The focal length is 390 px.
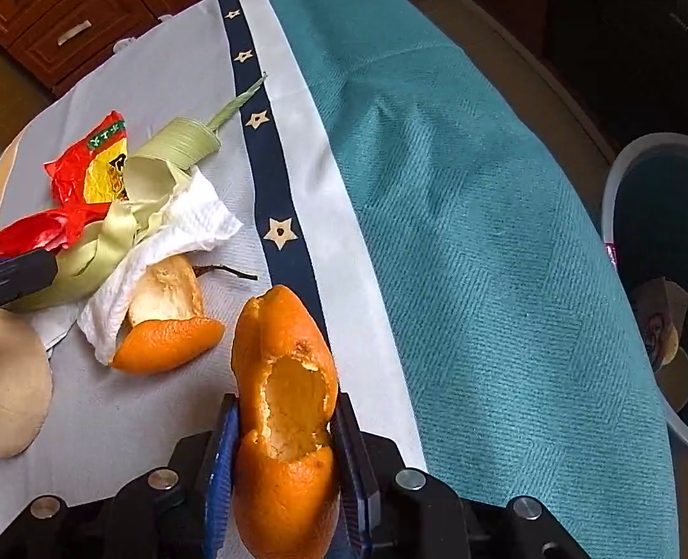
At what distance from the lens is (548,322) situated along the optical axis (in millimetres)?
144

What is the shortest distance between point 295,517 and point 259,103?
0.764ft

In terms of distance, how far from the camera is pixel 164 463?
0.517ft

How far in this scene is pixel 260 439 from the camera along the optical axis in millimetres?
95

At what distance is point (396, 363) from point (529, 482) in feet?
0.237

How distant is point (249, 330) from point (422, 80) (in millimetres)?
180

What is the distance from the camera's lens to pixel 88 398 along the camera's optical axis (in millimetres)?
182

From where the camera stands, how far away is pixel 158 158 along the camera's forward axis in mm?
187

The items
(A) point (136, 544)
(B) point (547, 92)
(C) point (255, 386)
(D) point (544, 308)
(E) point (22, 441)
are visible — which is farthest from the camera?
(B) point (547, 92)

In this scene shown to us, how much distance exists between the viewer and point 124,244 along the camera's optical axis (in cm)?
16.5

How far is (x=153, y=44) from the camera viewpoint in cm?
33.1

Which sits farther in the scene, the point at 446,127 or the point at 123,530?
the point at 446,127

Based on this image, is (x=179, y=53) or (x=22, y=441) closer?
(x=22, y=441)

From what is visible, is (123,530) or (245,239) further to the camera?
(245,239)

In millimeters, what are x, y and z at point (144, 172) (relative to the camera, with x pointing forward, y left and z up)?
(193, 108, 62)

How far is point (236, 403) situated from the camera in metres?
0.108

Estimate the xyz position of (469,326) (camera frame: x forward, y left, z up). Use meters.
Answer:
(0.151, -0.050, -0.018)

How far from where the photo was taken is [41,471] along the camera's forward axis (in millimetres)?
170

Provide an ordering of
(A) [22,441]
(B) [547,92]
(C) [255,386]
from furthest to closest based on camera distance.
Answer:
(B) [547,92]
(A) [22,441]
(C) [255,386]

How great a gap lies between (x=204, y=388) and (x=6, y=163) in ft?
1.484

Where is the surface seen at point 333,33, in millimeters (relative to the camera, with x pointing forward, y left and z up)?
(250, 1, 180)

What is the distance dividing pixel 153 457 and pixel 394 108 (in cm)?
21.9

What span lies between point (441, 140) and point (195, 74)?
0.695 ft
